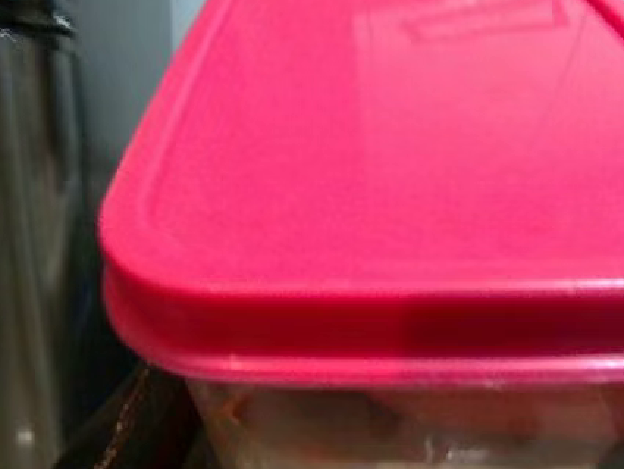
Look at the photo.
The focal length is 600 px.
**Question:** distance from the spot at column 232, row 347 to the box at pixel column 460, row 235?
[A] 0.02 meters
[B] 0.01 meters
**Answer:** A

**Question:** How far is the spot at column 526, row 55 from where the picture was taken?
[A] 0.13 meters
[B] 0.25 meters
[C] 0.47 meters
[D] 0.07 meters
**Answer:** D

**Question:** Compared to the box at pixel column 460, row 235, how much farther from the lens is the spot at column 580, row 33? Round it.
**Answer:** 0.02 meters

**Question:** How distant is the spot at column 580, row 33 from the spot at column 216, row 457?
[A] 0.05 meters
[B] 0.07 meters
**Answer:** B

